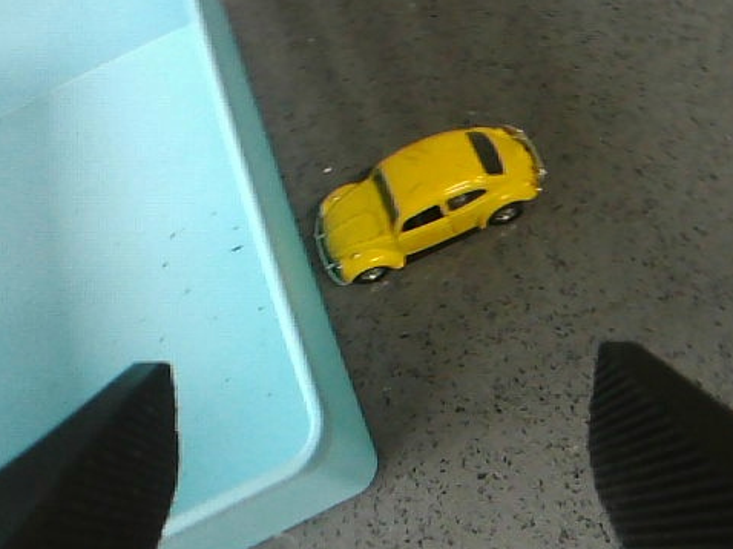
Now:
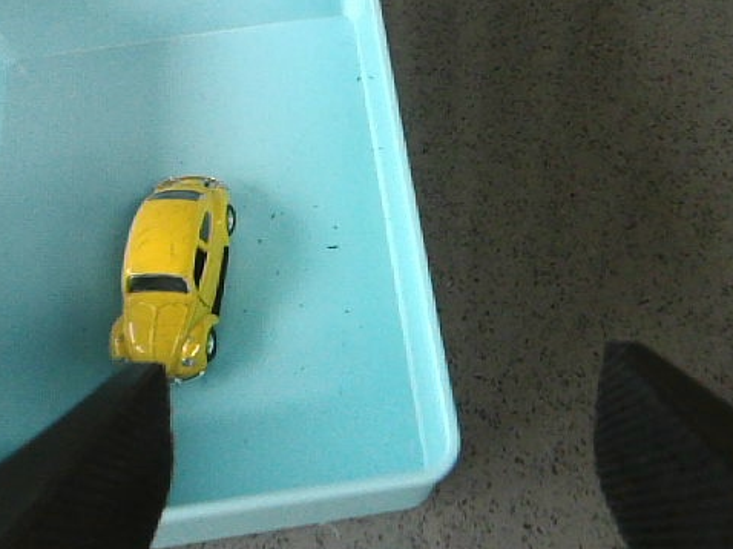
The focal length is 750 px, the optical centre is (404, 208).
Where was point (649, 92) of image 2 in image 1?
out of view
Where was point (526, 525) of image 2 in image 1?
[481, 475]
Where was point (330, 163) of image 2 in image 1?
[220, 166]
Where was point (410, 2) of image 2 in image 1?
out of view
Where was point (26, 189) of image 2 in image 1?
out of view
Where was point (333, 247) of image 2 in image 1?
[237, 248]
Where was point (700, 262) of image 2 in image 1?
[609, 152]
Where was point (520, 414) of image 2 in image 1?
[453, 361]
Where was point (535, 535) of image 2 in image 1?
[492, 483]
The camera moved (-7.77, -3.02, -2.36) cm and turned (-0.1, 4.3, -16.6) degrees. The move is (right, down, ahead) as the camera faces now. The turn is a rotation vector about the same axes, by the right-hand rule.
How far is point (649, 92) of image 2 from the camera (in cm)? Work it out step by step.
Match in image 1: out of view, so can't triangulate
Depth by eye: about 44.3 cm
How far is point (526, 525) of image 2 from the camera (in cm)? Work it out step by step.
Match in image 1: (481, 475)
Lens distortion: small
With the camera's turn undone = (481, 475) rotated by (0.1, -4.3, 16.6) degrees = (346, 476)
Disparity in x = 346 - 526 = -180 px
Pixels from centre = 346 - 404 = -58 px
Depth = (focal length * move right - pixels from centre * move ahead) / disparity = (750 * (-7.77) - (-58) * (-2.36)) / (-180) = (-5827.5 - 136.88) / (-180) = -5964.38 / (-180) = 33.1 cm
